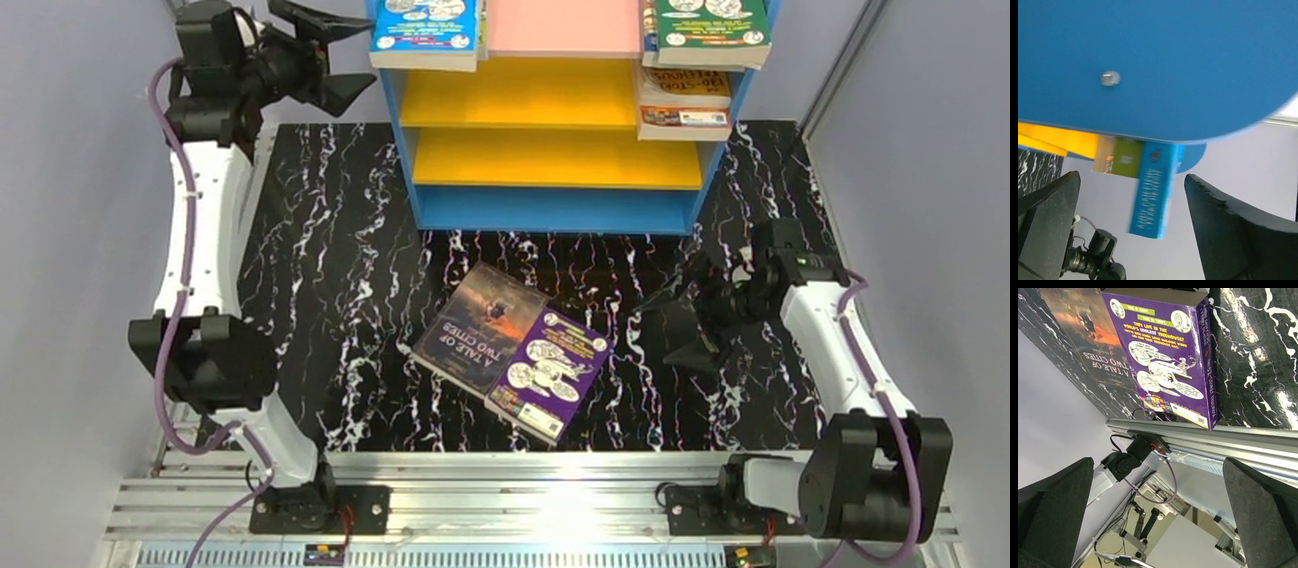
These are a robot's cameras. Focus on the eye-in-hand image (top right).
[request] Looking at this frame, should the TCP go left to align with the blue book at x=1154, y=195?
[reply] no
